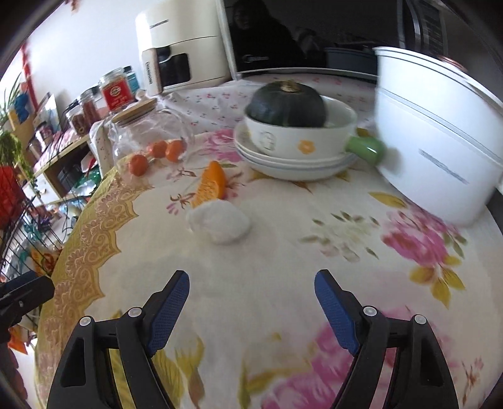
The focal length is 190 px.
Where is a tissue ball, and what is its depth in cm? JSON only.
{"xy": [219, 221], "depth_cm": 17.5}
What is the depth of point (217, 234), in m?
0.181
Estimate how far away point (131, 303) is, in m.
0.151
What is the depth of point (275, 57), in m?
0.237
